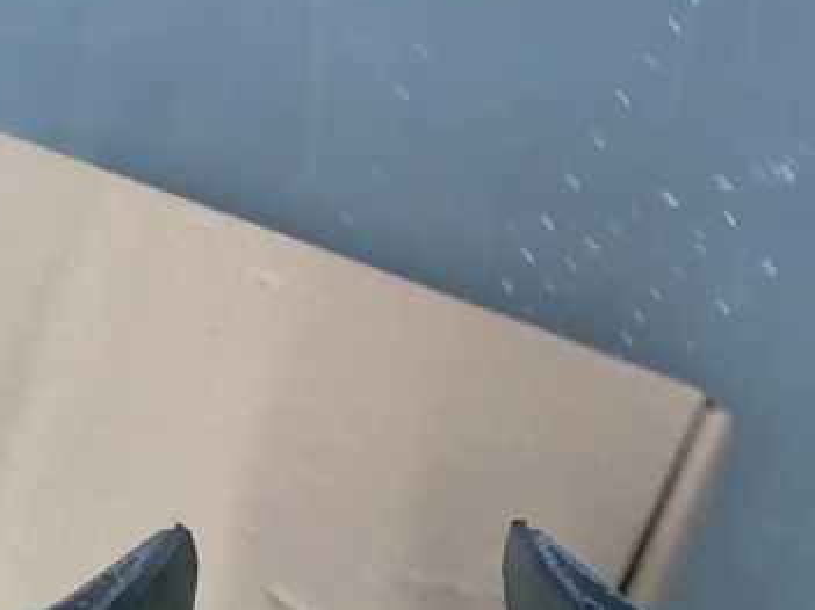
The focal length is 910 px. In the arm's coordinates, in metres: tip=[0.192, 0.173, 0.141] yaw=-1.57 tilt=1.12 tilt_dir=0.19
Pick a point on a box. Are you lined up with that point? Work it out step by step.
Box: at (105, 362)
Going straight down, the gripper lands at: (466, 568)
Offset right in the picture ~ -0.108 m
Offset up in the picture ~ 0.061 m
Picture right, in the arm's axes = (cos(yaw), sin(yaw)) = (cos(-1.57), sin(-1.57)) = (0.001, -1.000)
Picture up, in the arm's axes = (-sin(yaw), cos(yaw)) = (1.000, 0.001)
Move = offset right * picture right + offset up * picture up = -0.108 * (0.001, -1.000) + 0.061 * (1.000, 0.001) = (0.061, 0.108) m
New position = tip + move = (0.192, 0.173) + (0.061, 0.108) = (0.253, 0.281) m
Length of the move = sqrt(0.061**2 + 0.108**2) = 0.124 m
Lined up (within 0.02 m)? 0.124 >= 0.02, so no
